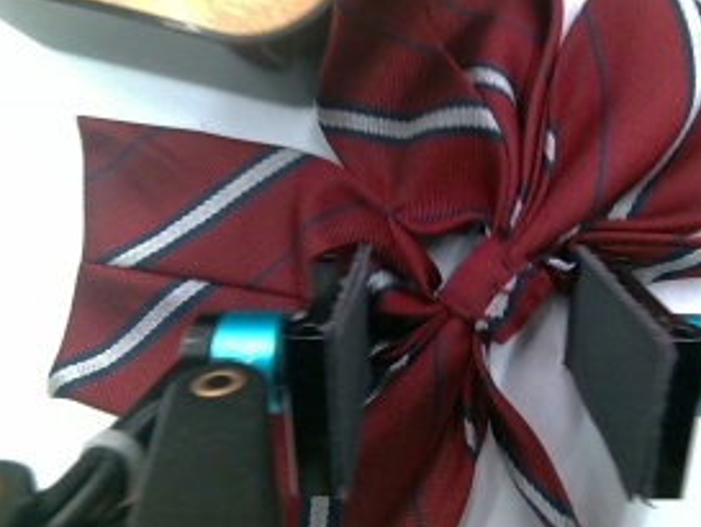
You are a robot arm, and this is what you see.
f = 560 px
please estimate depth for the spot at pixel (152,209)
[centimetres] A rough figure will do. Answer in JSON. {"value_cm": 12}
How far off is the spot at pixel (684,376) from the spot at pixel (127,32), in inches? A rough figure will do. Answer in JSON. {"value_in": 4}
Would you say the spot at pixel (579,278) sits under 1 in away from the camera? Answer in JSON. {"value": false}
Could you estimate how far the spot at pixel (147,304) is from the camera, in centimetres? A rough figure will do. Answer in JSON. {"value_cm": 12}
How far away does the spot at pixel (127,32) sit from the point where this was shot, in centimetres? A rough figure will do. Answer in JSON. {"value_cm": 11}
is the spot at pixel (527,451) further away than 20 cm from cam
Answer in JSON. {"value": false}
